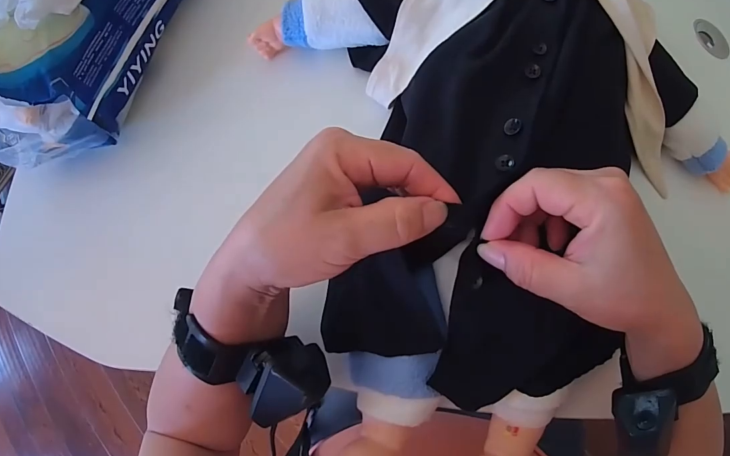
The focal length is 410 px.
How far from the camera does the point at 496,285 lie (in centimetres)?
19.6

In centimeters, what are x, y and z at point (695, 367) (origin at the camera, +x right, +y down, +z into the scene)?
(18.1, 8.0, 16.2)

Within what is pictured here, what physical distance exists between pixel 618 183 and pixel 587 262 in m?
0.04

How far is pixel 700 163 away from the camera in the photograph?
10.10 inches

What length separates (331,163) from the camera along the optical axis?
172 millimetres

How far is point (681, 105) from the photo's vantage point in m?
0.24

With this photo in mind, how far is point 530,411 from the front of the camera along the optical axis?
223 mm

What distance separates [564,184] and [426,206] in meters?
0.06

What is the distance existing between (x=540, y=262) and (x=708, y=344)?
0.12 metres

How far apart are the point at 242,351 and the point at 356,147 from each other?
0.414 feet

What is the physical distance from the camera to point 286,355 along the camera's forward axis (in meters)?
0.20

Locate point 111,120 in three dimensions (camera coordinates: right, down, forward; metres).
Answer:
(-0.230, -0.094, 0.311)

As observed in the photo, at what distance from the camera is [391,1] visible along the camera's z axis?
28.0cm

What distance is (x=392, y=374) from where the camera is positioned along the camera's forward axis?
226mm

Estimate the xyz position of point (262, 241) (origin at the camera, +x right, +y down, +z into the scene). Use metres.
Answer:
(-0.044, 0.006, 0.173)

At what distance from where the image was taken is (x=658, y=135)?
0.26m
